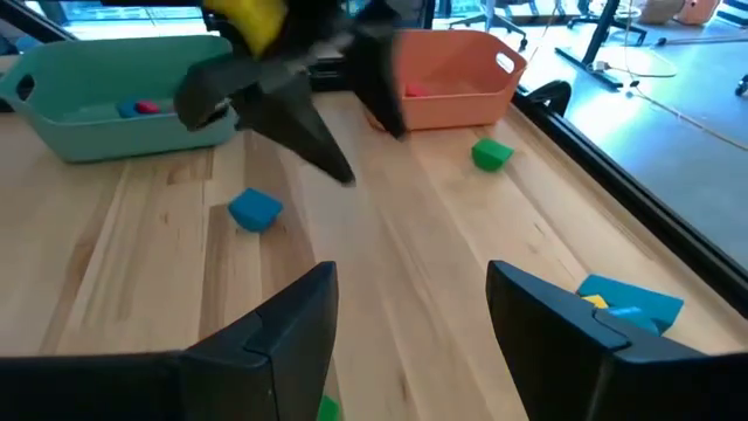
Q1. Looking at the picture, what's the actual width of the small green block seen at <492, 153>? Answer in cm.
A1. 3.6 cm

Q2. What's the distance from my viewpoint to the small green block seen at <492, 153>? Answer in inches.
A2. 16.2 in

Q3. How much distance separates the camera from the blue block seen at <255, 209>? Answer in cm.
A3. 32.6 cm

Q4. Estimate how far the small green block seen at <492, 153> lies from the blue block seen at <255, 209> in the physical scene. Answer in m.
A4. 0.251 m

